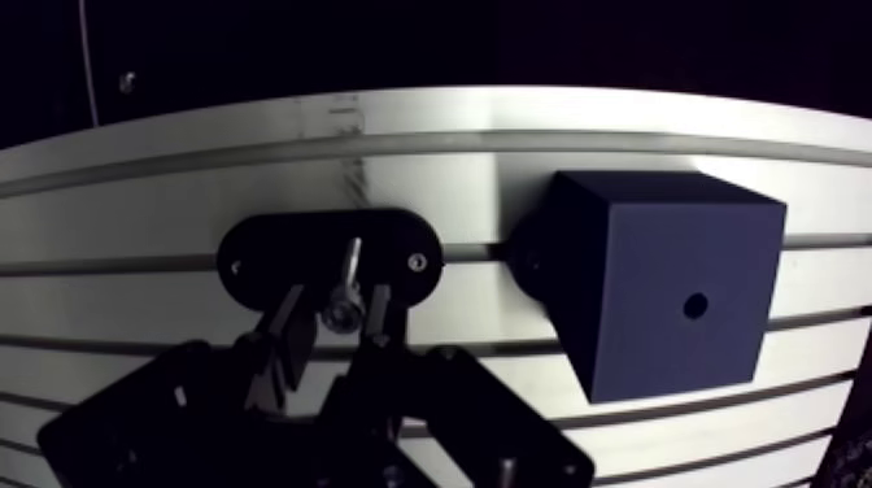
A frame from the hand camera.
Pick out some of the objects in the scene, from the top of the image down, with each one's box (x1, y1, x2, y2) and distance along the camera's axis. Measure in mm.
dark blue box: [533, 171, 786, 402]; 155 mm
black oval plate: [217, 209, 444, 311]; 214 mm

